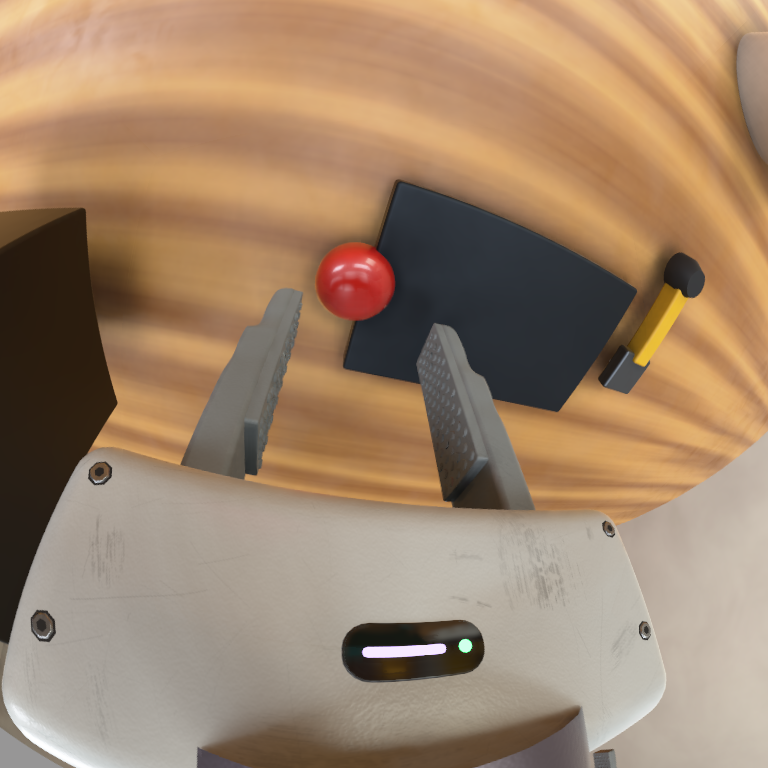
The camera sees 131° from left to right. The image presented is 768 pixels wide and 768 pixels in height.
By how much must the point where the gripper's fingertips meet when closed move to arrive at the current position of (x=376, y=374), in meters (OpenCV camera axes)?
(0.005, 0.023, 0.038)

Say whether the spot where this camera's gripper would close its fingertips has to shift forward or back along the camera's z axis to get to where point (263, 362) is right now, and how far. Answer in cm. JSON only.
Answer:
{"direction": "back", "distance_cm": 5.8}

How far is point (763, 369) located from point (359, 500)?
0.497 meters

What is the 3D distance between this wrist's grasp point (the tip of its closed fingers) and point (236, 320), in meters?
0.075

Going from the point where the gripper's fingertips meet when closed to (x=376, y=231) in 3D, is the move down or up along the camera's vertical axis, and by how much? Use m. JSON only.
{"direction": "up", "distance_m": 0.042}

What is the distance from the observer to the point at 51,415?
0.266ft

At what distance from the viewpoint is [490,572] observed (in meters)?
0.044

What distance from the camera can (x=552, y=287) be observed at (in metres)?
0.152

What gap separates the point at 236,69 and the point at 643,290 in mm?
252

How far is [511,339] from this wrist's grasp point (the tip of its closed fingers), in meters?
0.082

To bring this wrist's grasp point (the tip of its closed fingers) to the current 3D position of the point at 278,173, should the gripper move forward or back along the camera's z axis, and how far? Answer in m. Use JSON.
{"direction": "back", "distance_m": 0.021}

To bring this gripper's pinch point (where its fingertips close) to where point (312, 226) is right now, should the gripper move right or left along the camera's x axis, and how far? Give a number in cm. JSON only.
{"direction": "left", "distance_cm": 2.4}

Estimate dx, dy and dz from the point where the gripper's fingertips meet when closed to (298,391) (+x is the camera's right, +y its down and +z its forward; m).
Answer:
(-0.044, 0.033, 0.059)

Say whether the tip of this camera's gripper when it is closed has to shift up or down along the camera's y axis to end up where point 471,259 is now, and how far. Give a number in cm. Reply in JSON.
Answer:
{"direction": "up", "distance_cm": 2.8}

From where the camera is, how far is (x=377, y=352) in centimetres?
17.3

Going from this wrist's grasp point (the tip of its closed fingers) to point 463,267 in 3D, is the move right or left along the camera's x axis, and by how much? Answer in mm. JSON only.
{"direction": "right", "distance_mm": 45}

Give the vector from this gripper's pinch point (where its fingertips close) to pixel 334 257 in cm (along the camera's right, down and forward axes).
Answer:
(-1.2, -2.5, -1.0)

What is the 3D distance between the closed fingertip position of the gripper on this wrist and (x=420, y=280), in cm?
3.2

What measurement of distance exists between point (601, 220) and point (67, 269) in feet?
0.791

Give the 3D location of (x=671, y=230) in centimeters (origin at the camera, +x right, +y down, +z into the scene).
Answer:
(17.6, -9.4, 13.7)
